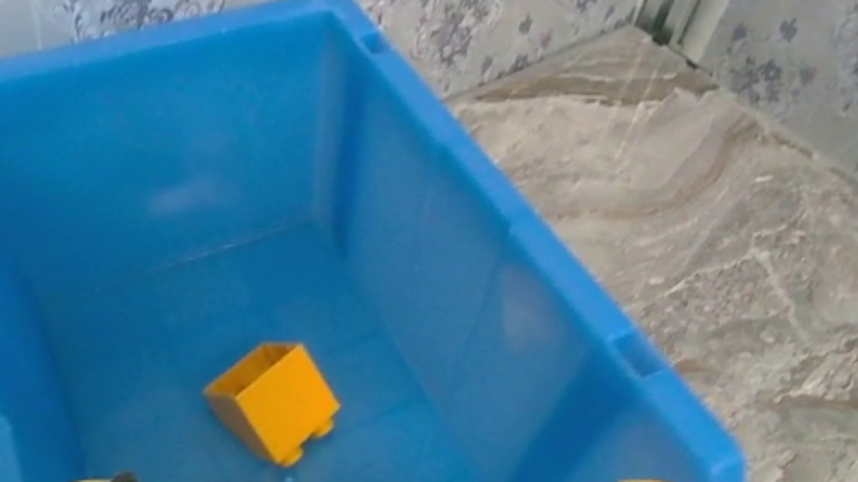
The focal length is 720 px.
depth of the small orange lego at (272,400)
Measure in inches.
Approximately 9.8 in
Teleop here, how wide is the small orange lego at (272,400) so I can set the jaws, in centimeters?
Approximately 3.6 cm
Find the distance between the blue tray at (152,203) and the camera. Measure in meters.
Approximately 0.282 m
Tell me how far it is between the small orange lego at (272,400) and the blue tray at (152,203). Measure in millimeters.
Approximately 94 mm
